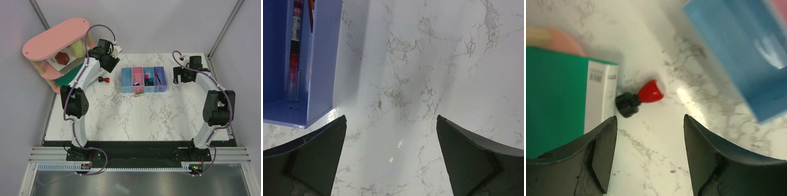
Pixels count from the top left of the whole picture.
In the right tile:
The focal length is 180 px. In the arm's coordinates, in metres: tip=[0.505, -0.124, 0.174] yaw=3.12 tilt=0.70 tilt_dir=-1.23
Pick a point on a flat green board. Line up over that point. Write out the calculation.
Flat green board: pixel (542, 100)
Spot straight below the gripper: (680, 84)
Gap right in the picture ≈ -0.246 m
Gap up in the picture ≈ -0.031 m
Picture right, in the arm's axes = (cos(yaw), sin(yaw)) = (cos(3.12), sin(3.12)) = (-1.000, 0.022)
Picture up, in the arm's axes = (-sin(yaw), cos(yaw)) = (-0.022, -1.000)
Move = gap right * picture right + gap up * picture up = -0.246 * (-1.000, 0.022) + (-0.031) * (-0.022, -1.000) = (0.247, 0.026) m
New position = tip + move = (0.505, -0.124) + (0.247, 0.026) = (0.752, -0.098) m
Length of the move = sqrt(0.247^2 + 0.026^2) = 0.248 m
Lined up to begin with (within 0.02 m)? 0.248 >= 0.02, so no
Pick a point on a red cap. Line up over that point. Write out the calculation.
Red cap: pixel (640, 97)
Spot straight below the gripper: (680, 84)
Gap right in the picture ≈ -0.059 m
Gap up in the picture ≈ -0.017 m
Picture right, in the arm's axes = (cos(yaw), sin(yaw)) = (cos(3.12), sin(3.12)) = (-1.000, 0.022)
Picture up, in the arm's axes = (-sin(yaw), cos(yaw)) = (-0.022, -1.000)
Move = gap right * picture right + gap up * picture up = -0.059 * (-1.000, 0.022) + (-0.017) * (-0.022, -1.000) = (0.059, 0.016) m
New position = tip + move = (0.505, -0.124) + (0.059, 0.016) = (0.564, -0.108) m
Length of the move = sqrt(0.059^2 + 0.016^2) = 0.061 m
Lined up to begin with (within 0.02 m)? 0.061 >= 0.02, so no
